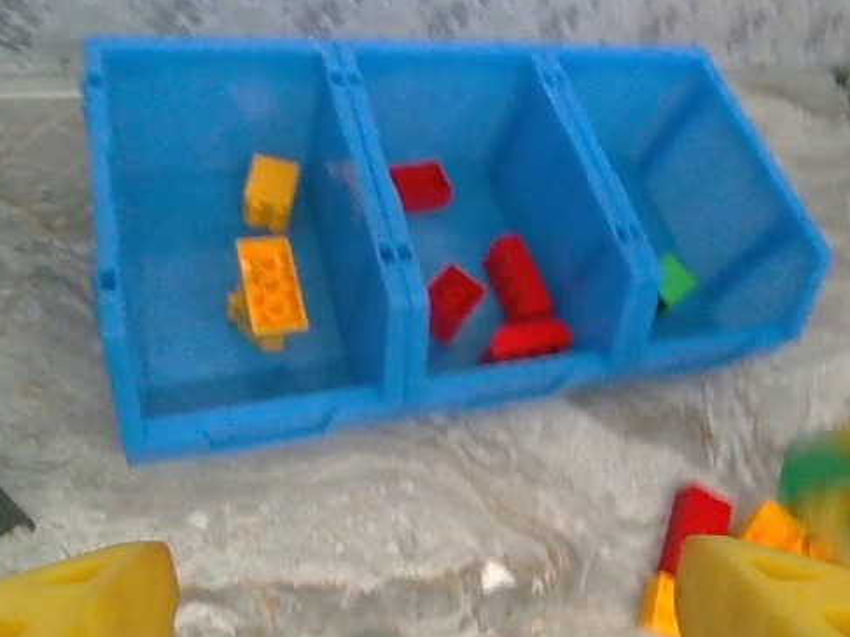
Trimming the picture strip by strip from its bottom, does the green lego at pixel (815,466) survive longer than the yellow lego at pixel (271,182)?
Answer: no
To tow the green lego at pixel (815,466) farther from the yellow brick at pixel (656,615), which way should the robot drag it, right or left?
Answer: right
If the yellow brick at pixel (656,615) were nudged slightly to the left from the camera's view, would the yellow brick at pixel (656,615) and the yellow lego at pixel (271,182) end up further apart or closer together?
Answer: closer together
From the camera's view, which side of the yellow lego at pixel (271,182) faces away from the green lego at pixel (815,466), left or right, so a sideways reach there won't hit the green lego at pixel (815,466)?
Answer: left
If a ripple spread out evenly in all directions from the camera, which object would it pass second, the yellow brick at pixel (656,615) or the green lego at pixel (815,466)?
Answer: the yellow brick
